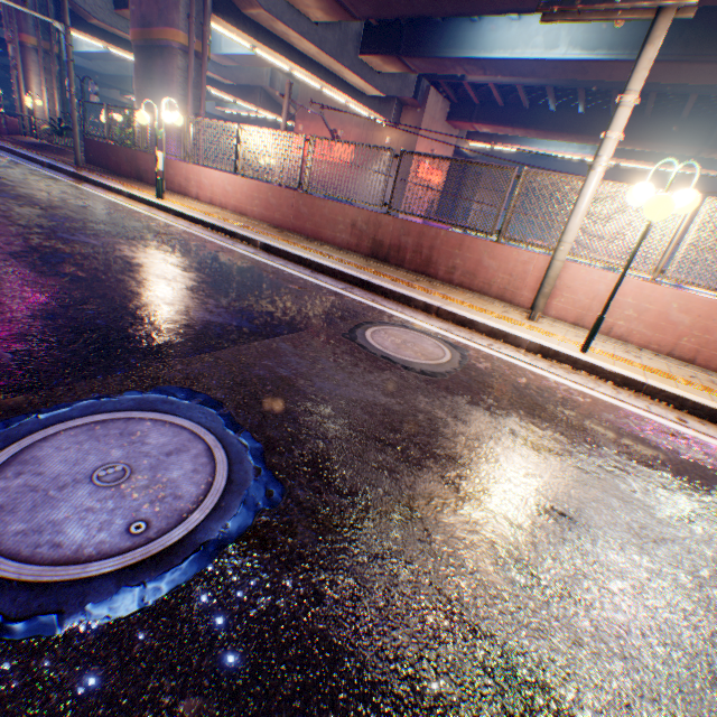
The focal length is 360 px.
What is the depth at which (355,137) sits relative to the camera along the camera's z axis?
28234 millimetres

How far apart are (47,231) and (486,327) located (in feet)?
21.7

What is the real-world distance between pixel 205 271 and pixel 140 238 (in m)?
2.03

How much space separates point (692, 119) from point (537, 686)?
3001cm

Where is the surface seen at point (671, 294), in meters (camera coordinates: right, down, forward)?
(4.76, -0.98, 5.45)

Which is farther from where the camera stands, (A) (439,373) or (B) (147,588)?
(A) (439,373)

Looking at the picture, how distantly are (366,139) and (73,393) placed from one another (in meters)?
30.9

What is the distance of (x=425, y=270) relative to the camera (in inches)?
299

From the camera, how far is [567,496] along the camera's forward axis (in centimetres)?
232

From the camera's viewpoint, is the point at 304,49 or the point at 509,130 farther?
the point at 509,130

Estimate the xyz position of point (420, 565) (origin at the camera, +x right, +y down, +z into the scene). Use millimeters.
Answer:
(284, 945, 1640)

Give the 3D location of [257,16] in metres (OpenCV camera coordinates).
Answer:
(-4.18, -14.10, 14.77)

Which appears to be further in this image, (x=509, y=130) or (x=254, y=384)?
(x=509, y=130)

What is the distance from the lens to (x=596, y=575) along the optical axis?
181 cm

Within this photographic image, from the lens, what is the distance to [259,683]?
1133mm

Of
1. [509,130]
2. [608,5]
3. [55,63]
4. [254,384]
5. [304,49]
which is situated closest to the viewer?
[254,384]

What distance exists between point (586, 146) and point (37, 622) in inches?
1426

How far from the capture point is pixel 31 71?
19.8 m

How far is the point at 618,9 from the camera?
459 cm

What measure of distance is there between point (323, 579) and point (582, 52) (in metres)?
19.8

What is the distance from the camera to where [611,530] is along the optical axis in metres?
2.12

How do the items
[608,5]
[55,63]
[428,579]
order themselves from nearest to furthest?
[428,579] → [608,5] → [55,63]

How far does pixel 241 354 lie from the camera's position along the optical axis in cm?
312
